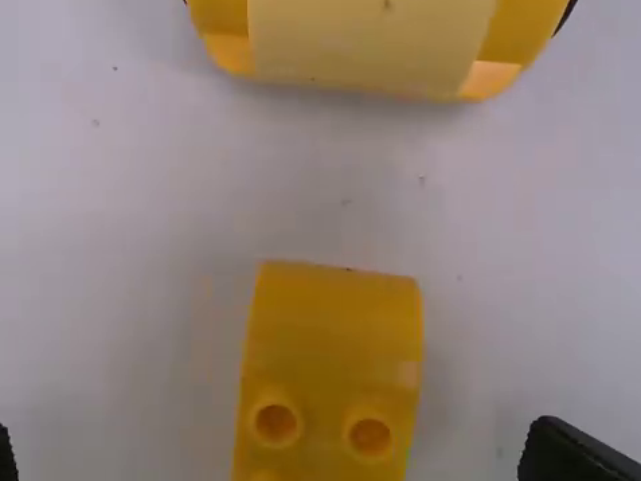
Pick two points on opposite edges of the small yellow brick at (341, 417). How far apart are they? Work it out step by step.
True span: about 3.0 cm
Opposite edges: (238, 403), (412, 428)
Span in pixels = sqrt((412 - 238)^2 + (428 - 403)^2) = 176 px
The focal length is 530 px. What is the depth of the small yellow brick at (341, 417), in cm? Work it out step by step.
Depth = focal length * true span / span in pixels = 530 * 3.0 / 176 = 9.0 cm
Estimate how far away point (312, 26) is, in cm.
7.3
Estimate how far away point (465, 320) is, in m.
0.11
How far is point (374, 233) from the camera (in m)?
0.11
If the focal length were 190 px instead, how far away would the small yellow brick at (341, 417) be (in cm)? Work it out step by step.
Depth = focal length * true span / span in pixels = 190 * 3.0 / 176 = 3.2 cm
